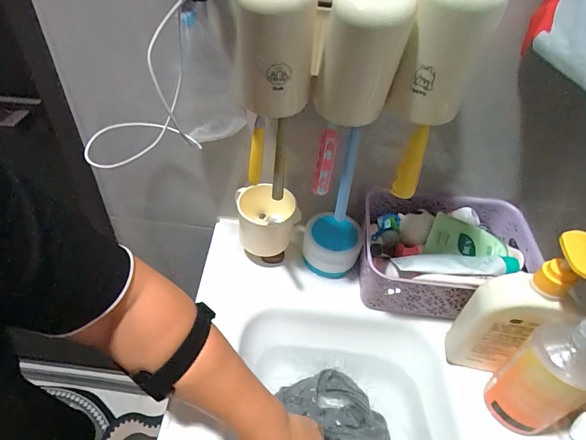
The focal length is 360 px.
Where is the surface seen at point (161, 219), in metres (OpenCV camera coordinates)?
(-0.243, -0.001, 0.650)

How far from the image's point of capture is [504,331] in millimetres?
429

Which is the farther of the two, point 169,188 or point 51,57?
point 169,188

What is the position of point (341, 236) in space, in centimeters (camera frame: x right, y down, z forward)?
(7.9, 2.7, 60.1)

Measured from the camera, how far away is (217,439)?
40.3 cm

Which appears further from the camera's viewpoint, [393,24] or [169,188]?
[169,188]

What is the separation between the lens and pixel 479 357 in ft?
1.569

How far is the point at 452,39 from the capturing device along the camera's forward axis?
0.313m

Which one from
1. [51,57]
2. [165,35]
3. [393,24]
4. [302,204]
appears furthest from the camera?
[302,204]

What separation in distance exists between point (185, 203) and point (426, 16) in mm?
469

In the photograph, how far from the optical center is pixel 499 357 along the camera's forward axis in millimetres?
470

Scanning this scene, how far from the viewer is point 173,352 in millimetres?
317

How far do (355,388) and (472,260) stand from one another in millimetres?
249

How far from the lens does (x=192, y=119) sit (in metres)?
0.459

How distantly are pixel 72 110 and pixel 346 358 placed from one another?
0.553 meters

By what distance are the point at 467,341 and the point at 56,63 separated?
63.7cm

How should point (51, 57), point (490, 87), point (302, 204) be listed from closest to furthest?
1. point (51, 57)
2. point (490, 87)
3. point (302, 204)

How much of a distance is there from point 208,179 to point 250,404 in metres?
0.349

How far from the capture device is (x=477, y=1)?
280 millimetres

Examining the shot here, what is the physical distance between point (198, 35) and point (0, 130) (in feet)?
1.203

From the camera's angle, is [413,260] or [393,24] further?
[413,260]

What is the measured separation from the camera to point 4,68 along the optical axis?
466 millimetres

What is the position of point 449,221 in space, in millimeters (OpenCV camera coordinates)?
(222, 3, 532)
